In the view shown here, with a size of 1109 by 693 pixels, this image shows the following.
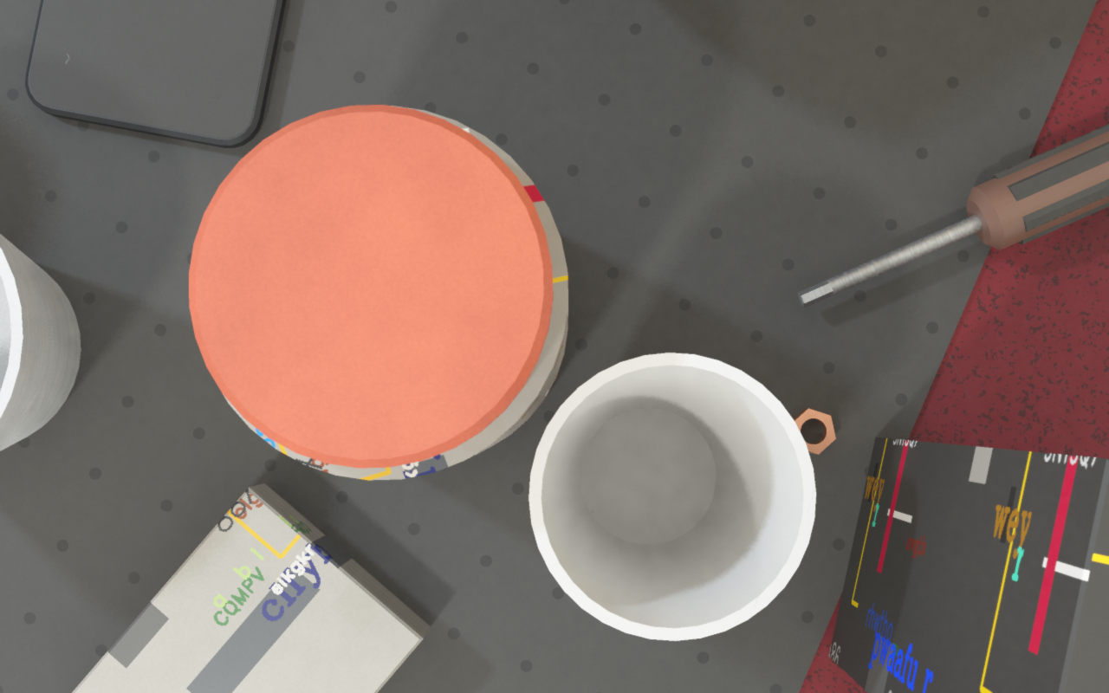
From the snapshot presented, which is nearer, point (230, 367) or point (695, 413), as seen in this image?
point (230, 367)

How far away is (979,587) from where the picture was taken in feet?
1.058

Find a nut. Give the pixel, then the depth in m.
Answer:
[826, 427], 0.457 m

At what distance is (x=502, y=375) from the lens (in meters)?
0.322

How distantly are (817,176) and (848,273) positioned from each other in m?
0.036

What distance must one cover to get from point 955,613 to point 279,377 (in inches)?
6.46

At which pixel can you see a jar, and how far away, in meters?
[379,292], 0.323 meters

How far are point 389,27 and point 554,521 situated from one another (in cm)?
18.5

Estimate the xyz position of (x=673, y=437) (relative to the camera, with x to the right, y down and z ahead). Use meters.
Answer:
(0.038, 0.029, 0.460)

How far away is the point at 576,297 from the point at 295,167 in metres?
0.158

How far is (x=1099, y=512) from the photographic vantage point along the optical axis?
26.4 centimetres

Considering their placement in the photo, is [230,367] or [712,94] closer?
[230,367]

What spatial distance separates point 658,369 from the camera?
1.190ft

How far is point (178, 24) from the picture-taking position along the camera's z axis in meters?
0.463

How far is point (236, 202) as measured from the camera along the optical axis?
32.4 centimetres

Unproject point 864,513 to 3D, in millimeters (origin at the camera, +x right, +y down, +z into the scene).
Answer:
(97, 52, 455)

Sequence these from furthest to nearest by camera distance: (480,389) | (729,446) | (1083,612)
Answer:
1. (729,446)
2. (480,389)
3. (1083,612)

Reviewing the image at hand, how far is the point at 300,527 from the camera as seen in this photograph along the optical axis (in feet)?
1.456

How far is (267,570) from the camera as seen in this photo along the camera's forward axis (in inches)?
17.23
